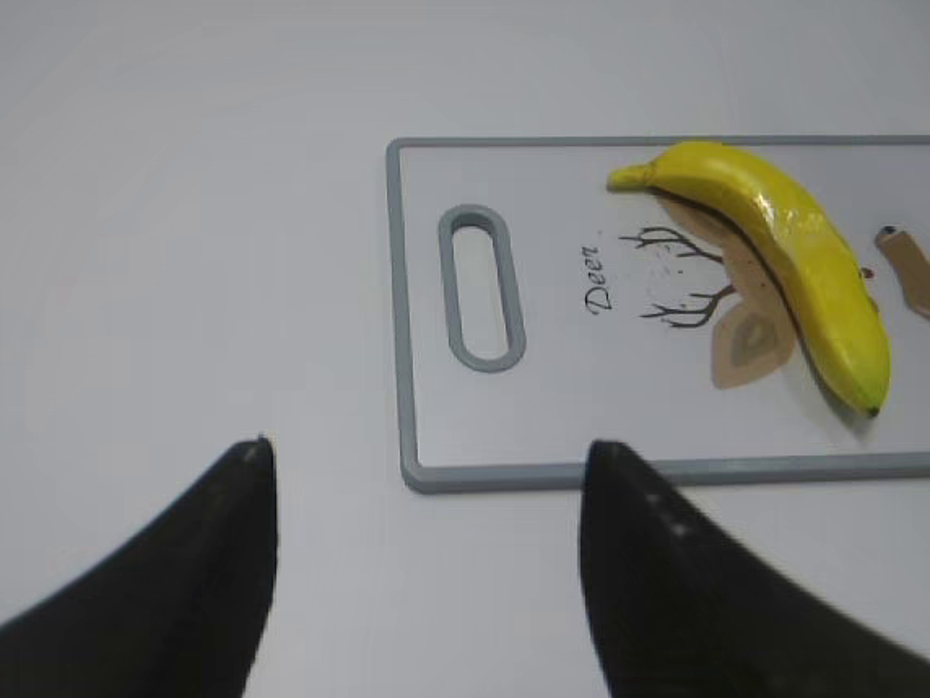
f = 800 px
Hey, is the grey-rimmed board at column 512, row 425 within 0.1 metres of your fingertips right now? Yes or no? no
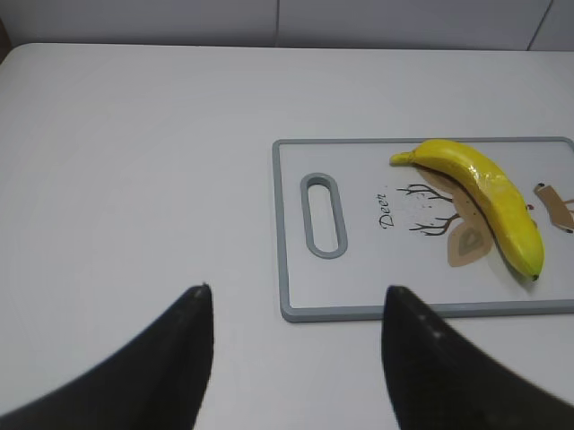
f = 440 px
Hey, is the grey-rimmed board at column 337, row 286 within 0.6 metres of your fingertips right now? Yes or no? yes
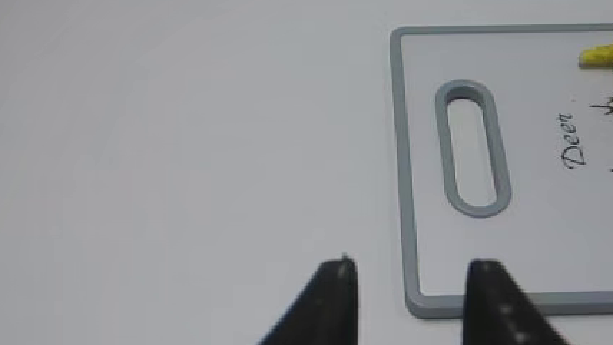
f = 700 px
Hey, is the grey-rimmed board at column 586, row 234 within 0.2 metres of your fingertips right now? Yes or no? no
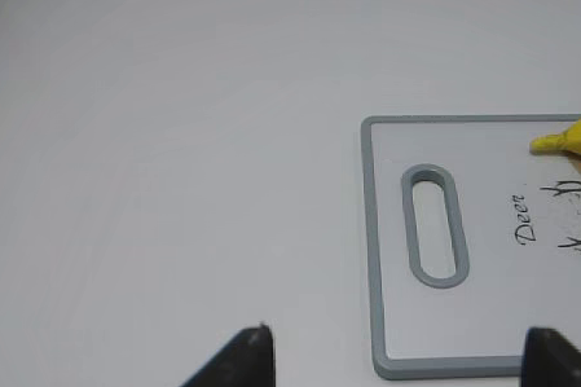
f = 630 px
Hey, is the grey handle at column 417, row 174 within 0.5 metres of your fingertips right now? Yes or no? yes
